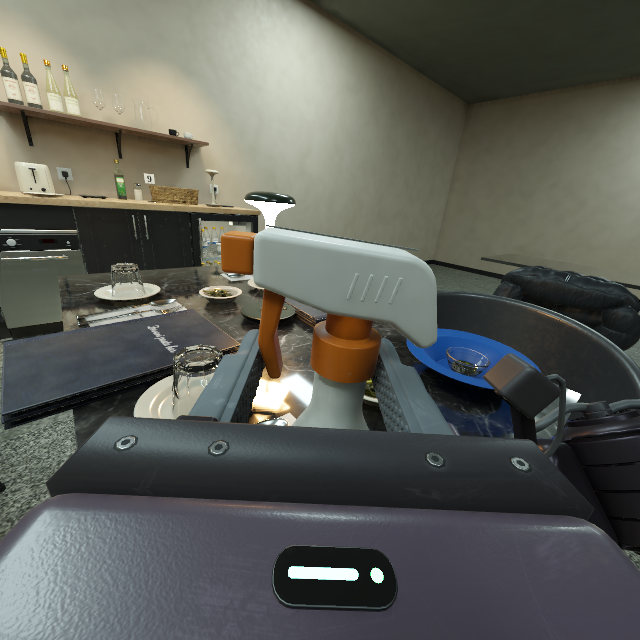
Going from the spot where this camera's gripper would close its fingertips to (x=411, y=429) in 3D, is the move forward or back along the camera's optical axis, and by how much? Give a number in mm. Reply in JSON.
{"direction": "back", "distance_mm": 68}

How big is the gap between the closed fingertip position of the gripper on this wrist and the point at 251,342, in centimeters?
4.0

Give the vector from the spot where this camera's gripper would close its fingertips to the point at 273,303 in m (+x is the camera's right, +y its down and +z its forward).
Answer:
(-0.020, -0.024, -0.037)

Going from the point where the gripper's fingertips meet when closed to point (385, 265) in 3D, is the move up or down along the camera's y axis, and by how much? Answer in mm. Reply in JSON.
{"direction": "up", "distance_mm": 39}

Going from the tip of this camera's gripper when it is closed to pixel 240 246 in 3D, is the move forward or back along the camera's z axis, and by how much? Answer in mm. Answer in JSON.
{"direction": "back", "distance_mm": 47}

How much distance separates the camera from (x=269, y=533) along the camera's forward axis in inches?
1.94

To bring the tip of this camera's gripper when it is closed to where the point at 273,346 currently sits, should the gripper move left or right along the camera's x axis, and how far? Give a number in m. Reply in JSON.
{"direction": "left", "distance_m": 0.021}

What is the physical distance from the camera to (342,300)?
0.121 m

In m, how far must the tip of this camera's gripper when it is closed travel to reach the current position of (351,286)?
0.056

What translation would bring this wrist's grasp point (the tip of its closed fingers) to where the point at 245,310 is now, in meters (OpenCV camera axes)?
(-0.182, -0.040, 0.545)

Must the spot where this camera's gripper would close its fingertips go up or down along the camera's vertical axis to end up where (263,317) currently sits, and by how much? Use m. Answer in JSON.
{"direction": "up", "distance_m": 0.018}

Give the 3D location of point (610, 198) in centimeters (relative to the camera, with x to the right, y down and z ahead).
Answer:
(414.9, -173.5, 411.3)

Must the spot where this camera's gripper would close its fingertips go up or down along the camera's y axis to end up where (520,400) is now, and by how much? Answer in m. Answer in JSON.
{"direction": "down", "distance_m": 0.026}

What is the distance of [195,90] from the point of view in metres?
2.546

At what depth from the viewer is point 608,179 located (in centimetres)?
409.4

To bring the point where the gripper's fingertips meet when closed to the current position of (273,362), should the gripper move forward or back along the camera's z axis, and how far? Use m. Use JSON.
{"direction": "back", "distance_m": 0.025}

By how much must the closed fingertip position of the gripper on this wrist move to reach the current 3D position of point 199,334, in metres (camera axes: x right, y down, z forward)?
(-0.236, 0.012, 0.402)

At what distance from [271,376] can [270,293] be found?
0.042 metres
